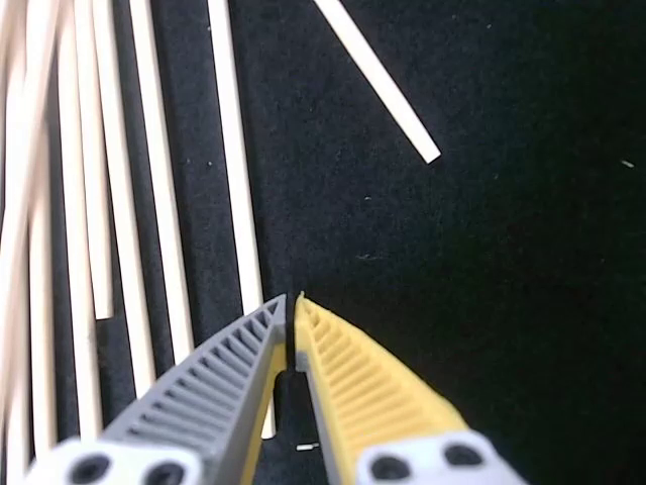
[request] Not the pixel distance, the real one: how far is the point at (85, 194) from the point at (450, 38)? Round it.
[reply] It comes to 0.13 metres.
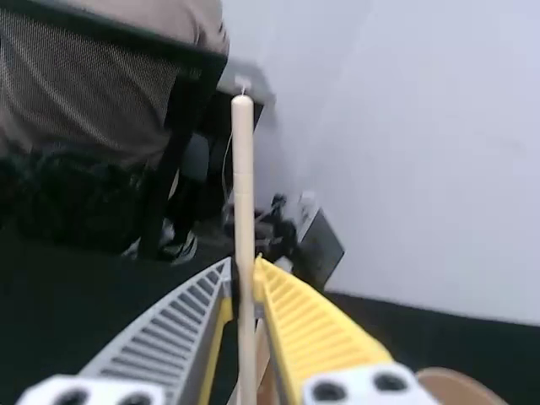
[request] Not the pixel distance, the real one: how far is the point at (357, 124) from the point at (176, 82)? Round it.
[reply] It comes to 0.91 metres.
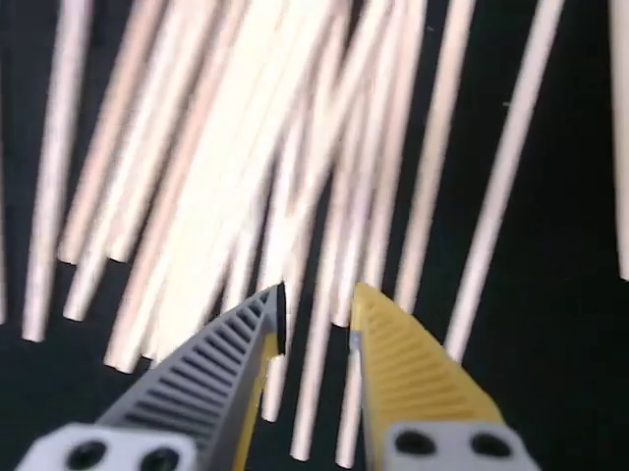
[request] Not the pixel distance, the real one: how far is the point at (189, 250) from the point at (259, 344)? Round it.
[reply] It comes to 0.07 metres.
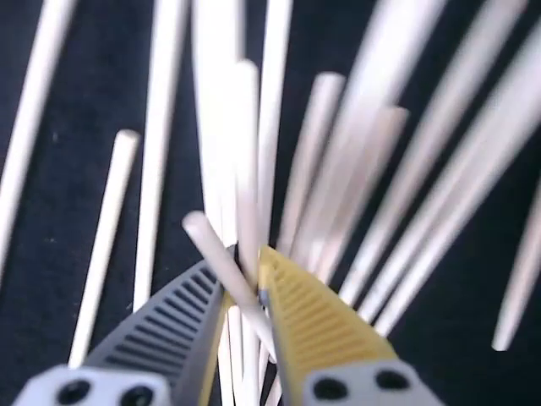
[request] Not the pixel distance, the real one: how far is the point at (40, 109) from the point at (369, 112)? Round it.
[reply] It comes to 0.10 metres.
